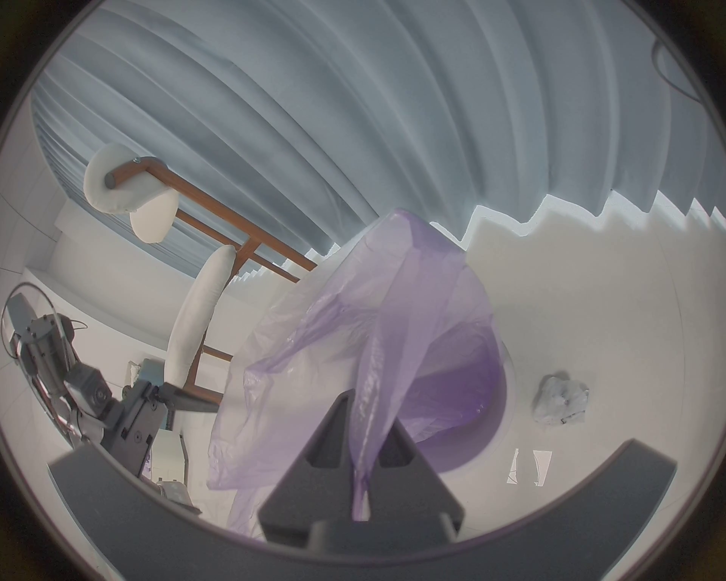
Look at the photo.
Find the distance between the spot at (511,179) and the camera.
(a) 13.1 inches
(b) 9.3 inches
a
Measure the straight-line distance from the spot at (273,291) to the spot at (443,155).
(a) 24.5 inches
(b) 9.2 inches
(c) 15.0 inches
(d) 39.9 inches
d
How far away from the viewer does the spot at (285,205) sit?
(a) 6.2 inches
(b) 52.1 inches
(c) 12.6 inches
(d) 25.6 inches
d
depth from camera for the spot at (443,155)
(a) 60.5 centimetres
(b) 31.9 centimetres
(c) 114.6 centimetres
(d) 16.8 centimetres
b
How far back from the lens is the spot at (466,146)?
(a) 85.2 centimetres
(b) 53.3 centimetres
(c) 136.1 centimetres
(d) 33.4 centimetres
d
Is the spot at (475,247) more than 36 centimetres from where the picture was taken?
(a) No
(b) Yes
b
